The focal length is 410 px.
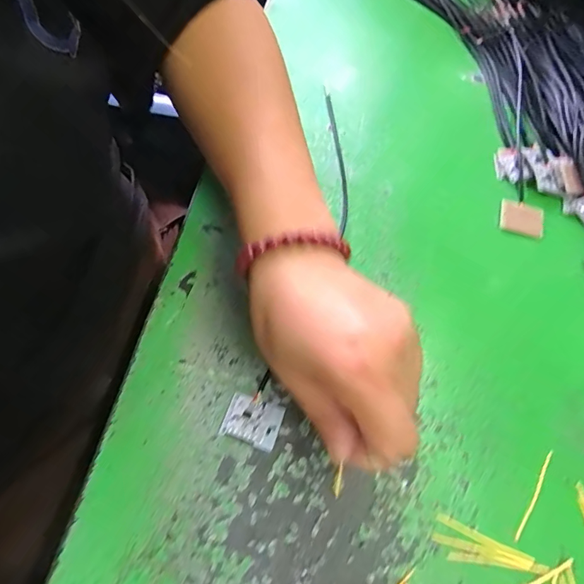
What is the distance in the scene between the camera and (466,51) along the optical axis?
39.3 centimetres

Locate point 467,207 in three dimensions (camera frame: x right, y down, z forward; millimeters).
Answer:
(140, -68, 325)

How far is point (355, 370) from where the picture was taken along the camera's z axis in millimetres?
171

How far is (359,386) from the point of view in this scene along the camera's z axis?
0.170 metres

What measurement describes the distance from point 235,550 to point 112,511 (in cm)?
6.9

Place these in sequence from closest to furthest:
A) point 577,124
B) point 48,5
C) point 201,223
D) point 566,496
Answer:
point 48,5, point 566,496, point 201,223, point 577,124

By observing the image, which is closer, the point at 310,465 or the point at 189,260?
the point at 310,465

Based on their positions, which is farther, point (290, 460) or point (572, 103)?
point (572, 103)

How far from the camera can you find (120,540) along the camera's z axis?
0.211 m

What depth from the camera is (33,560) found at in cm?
29.3

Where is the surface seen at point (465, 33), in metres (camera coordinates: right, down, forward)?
(0.169, -0.252, 0.396)

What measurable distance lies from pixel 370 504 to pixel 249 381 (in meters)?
0.097

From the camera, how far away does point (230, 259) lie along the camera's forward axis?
286 millimetres

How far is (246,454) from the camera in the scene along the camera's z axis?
23.3 centimetres

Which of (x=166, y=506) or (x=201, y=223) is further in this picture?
(x=201, y=223)

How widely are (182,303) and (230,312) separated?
0.033 metres

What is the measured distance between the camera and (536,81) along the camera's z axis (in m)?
0.371

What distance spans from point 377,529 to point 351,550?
0.058 feet

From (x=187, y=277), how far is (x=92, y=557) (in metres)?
0.164

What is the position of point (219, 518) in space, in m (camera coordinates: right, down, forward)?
(-0.039, 0.121, 0.218)

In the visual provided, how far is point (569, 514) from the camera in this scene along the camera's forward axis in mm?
228

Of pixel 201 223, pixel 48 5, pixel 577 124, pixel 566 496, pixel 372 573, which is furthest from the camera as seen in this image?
pixel 577 124

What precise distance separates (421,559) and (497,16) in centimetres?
48.6
